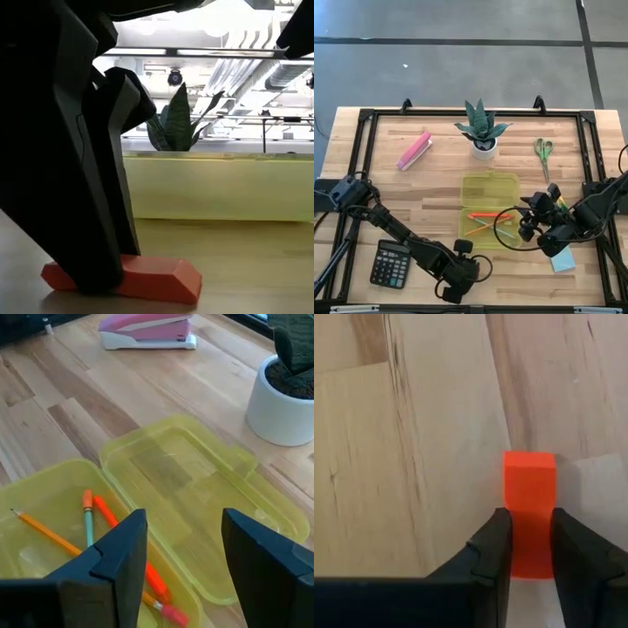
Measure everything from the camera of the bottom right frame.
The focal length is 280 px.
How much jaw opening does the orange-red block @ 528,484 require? 1.4cm
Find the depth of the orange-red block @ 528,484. It's roughly 9.2cm from the lens.
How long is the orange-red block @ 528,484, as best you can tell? Looks like 4.1cm.
